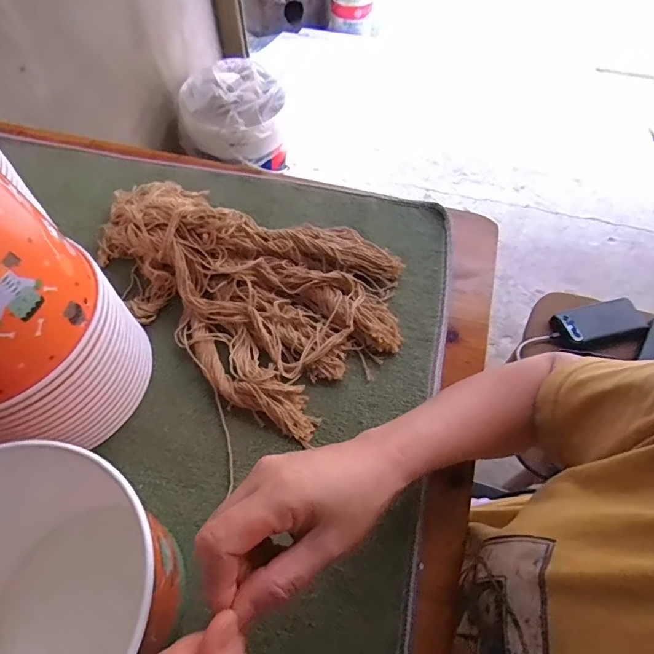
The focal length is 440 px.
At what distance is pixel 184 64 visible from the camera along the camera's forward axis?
4.150 feet

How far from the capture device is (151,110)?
1165 millimetres

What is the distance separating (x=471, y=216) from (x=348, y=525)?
0.43m

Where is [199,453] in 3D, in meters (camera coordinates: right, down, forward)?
(-0.114, 0.113, 0.389)

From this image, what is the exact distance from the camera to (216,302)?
439mm

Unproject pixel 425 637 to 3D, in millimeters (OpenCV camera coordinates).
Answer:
(74, 234, 329)

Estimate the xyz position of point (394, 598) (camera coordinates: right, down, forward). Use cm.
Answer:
(5.3, 21.1, 33.9)

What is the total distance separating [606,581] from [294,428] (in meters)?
0.25

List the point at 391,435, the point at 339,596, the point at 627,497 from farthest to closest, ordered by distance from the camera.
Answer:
the point at 339,596, the point at 391,435, the point at 627,497

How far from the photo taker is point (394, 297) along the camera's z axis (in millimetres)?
470

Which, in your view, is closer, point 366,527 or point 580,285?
point 366,527

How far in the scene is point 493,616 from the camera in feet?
0.83

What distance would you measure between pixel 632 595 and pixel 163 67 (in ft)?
4.63

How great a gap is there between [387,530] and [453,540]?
0.188 feet

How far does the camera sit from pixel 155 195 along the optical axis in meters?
0.48

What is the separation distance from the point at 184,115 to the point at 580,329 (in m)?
1.09

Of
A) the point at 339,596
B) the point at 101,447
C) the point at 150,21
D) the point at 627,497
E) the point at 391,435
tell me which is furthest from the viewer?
the point at 150,21

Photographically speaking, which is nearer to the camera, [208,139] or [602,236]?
[208,139]

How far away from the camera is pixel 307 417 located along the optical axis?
40.0 centimetres

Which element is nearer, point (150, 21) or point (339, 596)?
point (339, 596)

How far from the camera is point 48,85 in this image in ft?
2.78

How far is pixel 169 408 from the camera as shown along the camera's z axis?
409 mm

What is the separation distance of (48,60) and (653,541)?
1114mm
